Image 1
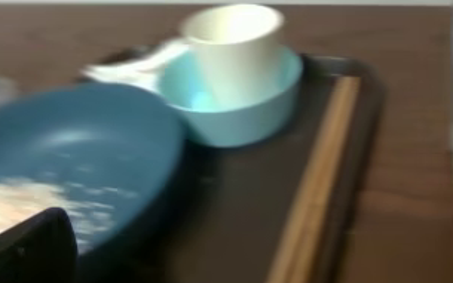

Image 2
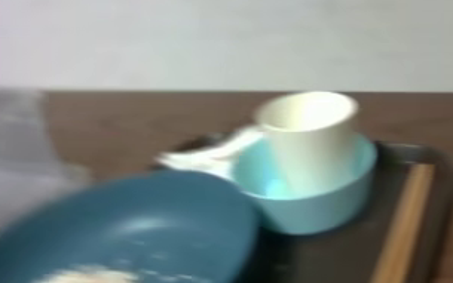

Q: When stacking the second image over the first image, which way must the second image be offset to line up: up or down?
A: Up.
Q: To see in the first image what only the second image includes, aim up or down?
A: Up.
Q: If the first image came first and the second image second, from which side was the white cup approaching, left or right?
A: Left.
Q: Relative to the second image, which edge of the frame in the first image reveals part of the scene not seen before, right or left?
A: Right.
